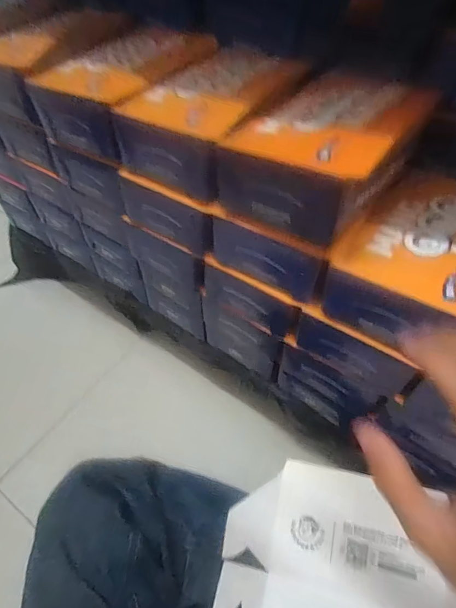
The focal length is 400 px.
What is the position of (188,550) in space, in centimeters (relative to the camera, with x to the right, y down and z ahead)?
(-4.2, 26.6, 43.2)

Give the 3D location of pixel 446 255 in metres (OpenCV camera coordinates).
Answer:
(0.171, -0.038, 0.314)

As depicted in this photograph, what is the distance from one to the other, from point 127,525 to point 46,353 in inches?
26.78

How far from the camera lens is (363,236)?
33.6cm

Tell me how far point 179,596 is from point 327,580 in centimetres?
15.8

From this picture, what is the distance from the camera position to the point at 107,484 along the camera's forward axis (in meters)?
0.424

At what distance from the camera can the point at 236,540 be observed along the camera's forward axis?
0.448m

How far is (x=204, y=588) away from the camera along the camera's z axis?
1.390 feet

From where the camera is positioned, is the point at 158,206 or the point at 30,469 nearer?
the point at 158,206

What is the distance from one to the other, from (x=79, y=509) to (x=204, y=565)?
147 millimetres

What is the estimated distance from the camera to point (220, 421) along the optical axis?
667mm

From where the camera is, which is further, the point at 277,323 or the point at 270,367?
the point at 270,367

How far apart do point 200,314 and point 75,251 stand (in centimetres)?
27.4

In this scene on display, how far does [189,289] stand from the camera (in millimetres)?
493

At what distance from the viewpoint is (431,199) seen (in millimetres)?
366

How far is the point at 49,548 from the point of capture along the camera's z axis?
40.0cm

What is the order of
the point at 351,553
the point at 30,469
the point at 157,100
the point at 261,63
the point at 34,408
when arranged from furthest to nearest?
the point at 34,408, the point at 30,469, the point at 351,553, the point at 261,63, the point at 157,100

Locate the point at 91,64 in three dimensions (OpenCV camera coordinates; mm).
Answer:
(-138, -241, 404)

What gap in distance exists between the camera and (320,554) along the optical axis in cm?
44.1

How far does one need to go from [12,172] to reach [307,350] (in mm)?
505

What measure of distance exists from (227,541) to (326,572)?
0.363ft

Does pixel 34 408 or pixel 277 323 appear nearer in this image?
pixel 277 323

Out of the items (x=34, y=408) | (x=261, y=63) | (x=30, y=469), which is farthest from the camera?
(x=34, y=408)
